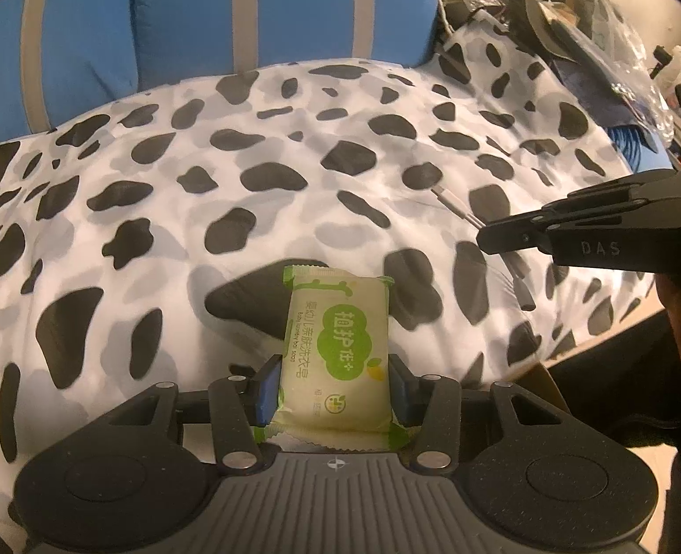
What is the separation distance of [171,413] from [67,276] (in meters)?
0.27

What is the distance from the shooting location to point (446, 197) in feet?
1.15

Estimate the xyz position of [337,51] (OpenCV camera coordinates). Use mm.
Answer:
(-4, -425, 514)

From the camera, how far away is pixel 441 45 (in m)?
0.55

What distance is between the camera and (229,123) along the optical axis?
0.41m

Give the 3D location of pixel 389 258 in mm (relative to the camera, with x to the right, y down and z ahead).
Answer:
(44, -17, 297)

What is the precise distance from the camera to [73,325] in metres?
0.21

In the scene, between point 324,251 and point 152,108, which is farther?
point 152,108

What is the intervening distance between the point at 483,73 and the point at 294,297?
63.9cm

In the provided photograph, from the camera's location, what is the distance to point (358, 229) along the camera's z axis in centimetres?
31.5

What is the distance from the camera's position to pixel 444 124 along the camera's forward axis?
1.527 feet

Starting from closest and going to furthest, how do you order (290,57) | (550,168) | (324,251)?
(324,251) → (550,168) → (290,57)

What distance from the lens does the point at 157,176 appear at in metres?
0.33

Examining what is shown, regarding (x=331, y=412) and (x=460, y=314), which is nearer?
(x=331, y=412)

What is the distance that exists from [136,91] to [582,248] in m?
0.63

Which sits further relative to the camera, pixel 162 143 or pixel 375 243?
pixel 162 143

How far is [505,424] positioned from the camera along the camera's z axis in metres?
0.07

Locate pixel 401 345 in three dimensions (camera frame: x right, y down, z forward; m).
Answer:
(0.050, 0.056, 0.263)

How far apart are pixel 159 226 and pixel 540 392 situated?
1.274 feet

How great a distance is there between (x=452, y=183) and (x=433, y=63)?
41.6 cm

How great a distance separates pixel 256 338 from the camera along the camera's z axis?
0.790 ft

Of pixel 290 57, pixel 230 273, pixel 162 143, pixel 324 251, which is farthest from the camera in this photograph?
pixel 290 57

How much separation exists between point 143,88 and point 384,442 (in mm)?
622
